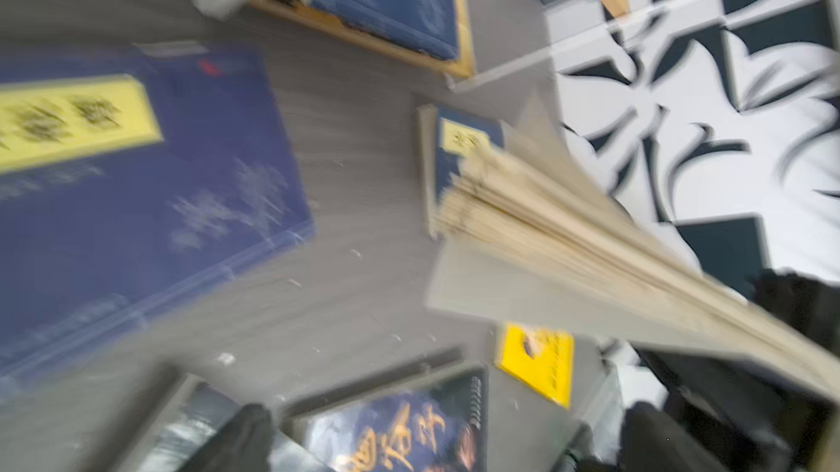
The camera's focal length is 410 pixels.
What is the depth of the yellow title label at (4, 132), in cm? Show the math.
Physical size ≈ 3.5 cm
Edge pixels: (1, 85), (8, 171)
Size in pixels = √((8 − 1)² + (171 − 85)²) = 86 px
Depth = focal length × physical size / size in pixels = 410 × 3.5 / 86 = 16.7 cm
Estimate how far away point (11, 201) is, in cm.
17.8
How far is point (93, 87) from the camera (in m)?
0.204
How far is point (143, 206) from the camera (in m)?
0.217
